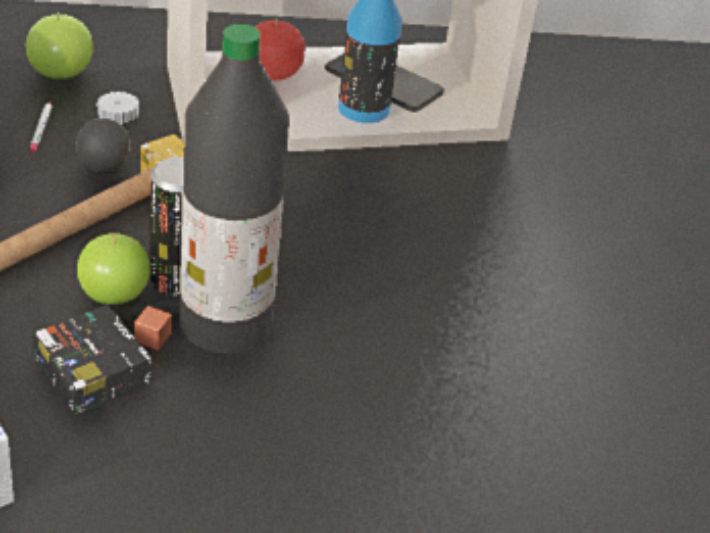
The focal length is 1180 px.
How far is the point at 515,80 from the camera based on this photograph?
1362 millimetres

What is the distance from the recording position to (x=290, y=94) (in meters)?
1.413

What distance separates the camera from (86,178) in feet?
4.181

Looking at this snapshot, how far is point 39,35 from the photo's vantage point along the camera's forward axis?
1372mm

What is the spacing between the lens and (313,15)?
64.19 inches

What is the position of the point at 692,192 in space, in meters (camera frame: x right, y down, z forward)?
(0.383, -0.085, 1.372)

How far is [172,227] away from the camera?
1.087m

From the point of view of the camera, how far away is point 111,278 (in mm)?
1088

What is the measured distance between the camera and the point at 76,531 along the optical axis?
933 millimetres

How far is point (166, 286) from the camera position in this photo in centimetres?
113.5
